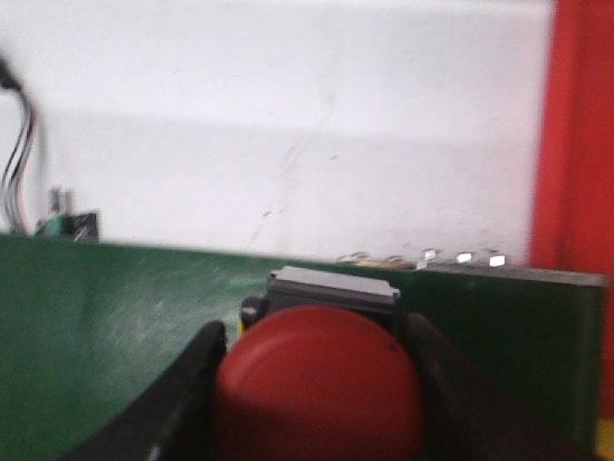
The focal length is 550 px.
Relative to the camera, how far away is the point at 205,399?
0.089 meters

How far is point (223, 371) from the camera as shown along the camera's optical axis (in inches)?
3.55

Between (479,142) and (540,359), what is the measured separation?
12.6cm

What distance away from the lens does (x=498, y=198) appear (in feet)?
0.964

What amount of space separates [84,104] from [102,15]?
57mm

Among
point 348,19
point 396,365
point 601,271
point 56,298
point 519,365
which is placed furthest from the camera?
point 348,19

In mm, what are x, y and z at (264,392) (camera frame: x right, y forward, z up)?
(-7, 85, -25)

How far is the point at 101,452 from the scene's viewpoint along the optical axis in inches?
2.78

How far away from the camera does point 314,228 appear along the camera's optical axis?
0.304 m

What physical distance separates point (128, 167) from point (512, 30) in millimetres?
231

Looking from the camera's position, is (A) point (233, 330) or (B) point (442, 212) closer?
(A) point (233, 330)

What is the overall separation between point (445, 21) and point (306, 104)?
91 millimetres

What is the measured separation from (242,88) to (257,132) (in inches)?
1.11

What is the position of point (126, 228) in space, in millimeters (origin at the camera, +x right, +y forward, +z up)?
(-103, 314, 1)

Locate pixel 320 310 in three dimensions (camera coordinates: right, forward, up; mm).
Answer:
(2, 92, -13)

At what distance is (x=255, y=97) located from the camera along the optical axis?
1.041 ft

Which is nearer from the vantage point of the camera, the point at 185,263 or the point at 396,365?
the point at 396,365

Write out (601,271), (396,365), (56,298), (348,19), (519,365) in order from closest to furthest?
(396,365), (519,365), (56,298), (601,271), (348,19)

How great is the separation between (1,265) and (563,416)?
0.801ft

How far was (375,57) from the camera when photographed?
31.1 centimetres

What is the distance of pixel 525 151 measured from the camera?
11.62 inches

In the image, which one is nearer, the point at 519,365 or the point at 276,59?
the point at 519,365

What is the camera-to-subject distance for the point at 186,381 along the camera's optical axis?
0.088 m
